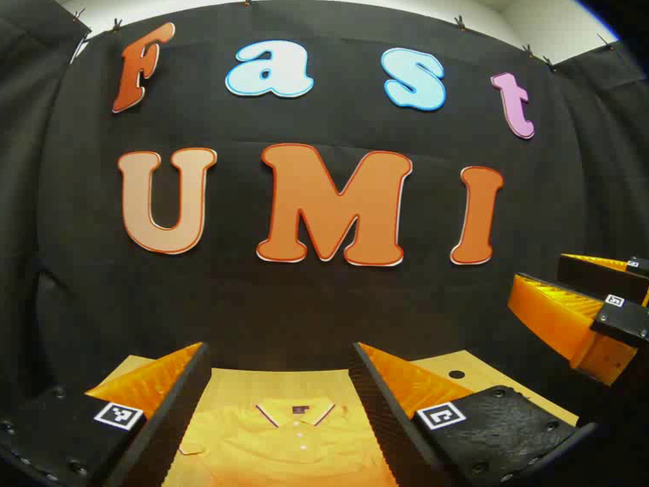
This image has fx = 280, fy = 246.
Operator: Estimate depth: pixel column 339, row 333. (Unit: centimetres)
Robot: around 74.4 cm
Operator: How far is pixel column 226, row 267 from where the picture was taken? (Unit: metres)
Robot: around 0.675 m
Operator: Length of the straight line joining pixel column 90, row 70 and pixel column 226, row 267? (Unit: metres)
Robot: around 0.995 m
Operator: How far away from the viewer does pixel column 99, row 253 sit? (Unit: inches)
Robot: around 24.0 in
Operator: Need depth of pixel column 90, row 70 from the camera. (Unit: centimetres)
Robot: around 52.3 cm
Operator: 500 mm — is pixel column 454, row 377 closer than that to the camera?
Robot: no
